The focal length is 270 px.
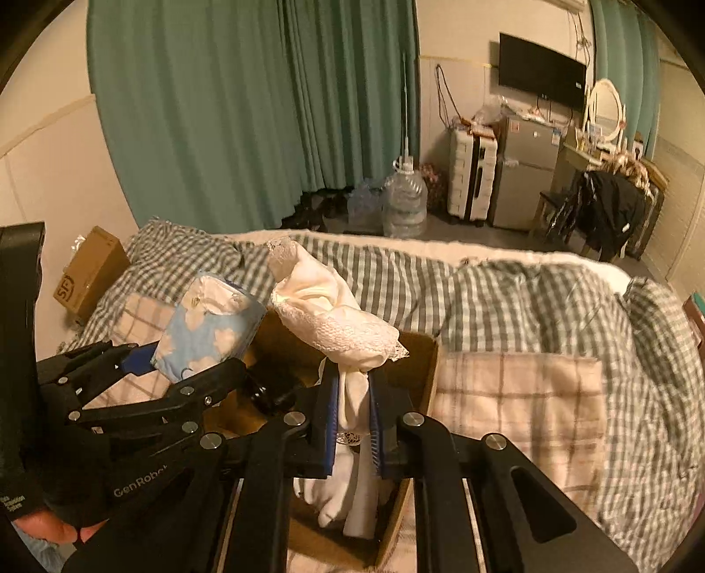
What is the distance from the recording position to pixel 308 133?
1.807m

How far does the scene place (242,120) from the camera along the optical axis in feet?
3.881

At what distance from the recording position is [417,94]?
1521 mm

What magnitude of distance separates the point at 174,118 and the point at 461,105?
1.844 metres

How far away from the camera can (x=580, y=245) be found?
1213 millimetres

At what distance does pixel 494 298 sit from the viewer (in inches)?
13.42

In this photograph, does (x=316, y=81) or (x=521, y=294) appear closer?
(x=521, y=294)

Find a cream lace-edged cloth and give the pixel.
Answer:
(331, 326)

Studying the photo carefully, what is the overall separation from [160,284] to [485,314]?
0.532 meters

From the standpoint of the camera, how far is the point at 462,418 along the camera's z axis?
0.794 feet

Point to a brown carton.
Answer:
[90,273]

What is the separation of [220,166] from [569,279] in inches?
56.02

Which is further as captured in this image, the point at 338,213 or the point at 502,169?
the point at 338,213

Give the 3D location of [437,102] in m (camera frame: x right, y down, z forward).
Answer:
(0.627, -1.427, 1.568)

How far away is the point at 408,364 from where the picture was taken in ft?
0.801

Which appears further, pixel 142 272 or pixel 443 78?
pixel 443 78

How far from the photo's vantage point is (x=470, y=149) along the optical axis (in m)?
1.407

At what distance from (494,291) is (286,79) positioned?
2001mm

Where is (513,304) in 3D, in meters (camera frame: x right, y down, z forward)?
(0.218, 0.011, 0.322)
